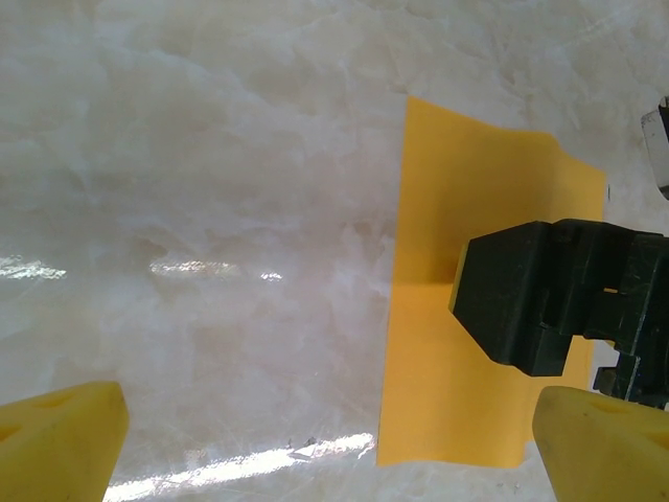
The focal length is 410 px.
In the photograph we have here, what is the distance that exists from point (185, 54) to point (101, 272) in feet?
0.295

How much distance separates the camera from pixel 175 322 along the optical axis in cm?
15.9

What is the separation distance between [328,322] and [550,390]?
113 mm

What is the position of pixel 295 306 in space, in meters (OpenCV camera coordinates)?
(-0.014, 0.023, 0.183)

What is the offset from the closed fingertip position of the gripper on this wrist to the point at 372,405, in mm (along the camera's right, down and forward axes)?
(21, 40, 109)

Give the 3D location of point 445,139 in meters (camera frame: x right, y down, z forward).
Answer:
(0.065, -0.063, 0.225)

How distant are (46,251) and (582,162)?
0.317m

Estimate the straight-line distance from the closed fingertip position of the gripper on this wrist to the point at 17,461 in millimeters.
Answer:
58

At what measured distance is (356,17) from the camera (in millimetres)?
197

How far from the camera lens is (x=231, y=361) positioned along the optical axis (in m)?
0.170

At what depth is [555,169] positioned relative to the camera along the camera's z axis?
27.0 centimetres

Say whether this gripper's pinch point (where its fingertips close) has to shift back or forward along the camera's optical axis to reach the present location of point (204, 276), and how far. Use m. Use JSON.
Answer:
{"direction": "forward", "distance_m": 0.071}

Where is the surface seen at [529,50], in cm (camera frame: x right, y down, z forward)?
(12.8, -12.9, 25.8)

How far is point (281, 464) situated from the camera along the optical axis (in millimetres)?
180

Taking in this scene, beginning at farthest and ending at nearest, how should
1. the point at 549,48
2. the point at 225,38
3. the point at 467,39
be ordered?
1. the point at 549,48
2. the point at 467,39
3. the point at 225,38

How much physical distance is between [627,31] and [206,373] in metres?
0.382

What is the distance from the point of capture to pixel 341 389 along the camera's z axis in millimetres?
194

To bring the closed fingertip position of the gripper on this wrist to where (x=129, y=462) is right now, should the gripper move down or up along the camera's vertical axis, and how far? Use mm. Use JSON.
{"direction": "down", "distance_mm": 43}

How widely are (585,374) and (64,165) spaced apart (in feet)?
1.078

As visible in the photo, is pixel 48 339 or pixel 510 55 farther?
pixel 510 55

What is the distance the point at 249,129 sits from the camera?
173mm

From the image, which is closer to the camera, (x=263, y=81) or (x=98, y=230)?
(x=98, y=230)

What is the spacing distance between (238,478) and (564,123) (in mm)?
288

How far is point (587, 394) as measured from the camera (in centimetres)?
8.3

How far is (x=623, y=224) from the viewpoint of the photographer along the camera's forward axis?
308 millimetres

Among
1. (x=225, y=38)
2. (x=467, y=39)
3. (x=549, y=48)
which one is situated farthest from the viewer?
(x=549, y=48)

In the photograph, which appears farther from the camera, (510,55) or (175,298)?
(510,55)
